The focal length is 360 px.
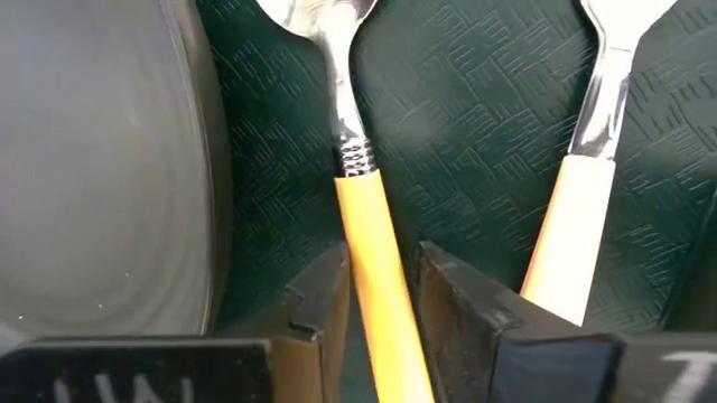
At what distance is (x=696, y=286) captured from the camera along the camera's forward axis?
0.296 feet

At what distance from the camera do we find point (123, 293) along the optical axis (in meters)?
0.147

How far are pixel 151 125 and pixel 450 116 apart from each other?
0.097 metres

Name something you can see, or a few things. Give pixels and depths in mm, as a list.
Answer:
- spoon [361,213]: 102 mm

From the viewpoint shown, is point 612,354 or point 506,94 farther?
point 506,94

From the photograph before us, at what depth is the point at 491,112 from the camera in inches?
3.71

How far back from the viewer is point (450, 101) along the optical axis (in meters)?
0.096

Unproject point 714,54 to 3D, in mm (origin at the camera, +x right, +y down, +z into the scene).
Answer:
(78, -32, 79)

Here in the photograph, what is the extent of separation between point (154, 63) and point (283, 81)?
43mm

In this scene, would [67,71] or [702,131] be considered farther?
[67,71]

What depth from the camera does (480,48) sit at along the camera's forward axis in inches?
3.58

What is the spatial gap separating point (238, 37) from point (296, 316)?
88 millimetres

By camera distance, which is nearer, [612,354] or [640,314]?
[612,354]

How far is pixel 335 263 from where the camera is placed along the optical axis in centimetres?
8.7

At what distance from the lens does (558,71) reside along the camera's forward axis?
0.286 feet

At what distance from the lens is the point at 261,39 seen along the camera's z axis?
10.7 cm

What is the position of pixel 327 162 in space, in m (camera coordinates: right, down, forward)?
(-0.009, -0.012, 0.111)

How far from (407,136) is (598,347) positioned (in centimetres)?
7.2
